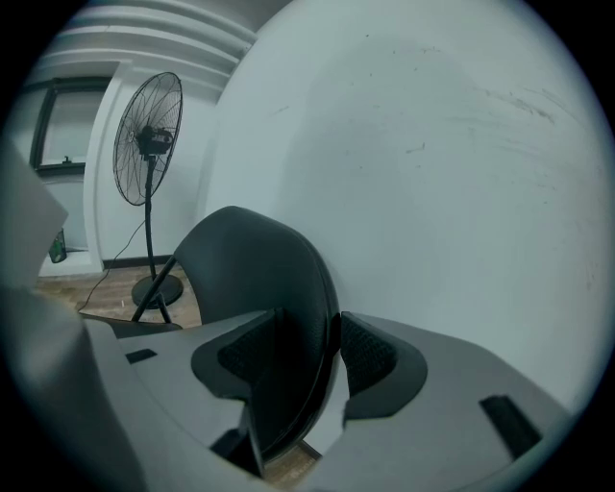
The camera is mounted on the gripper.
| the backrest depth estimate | 0.130 m. |
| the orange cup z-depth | Orange cup not found. |
